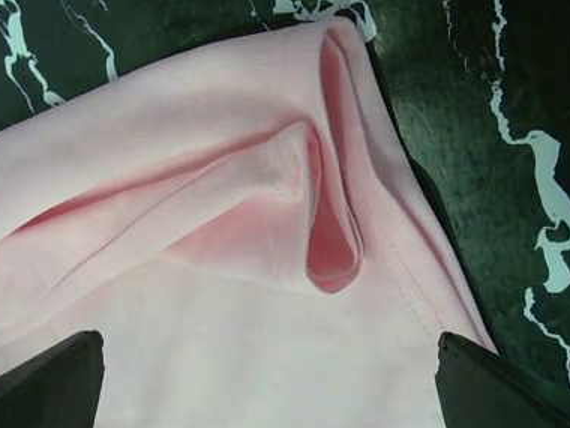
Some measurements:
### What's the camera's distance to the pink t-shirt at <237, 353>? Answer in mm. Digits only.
270

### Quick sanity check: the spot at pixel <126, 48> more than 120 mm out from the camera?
Yes

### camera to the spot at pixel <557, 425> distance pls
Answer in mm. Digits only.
85

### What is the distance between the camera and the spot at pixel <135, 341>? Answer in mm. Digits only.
308

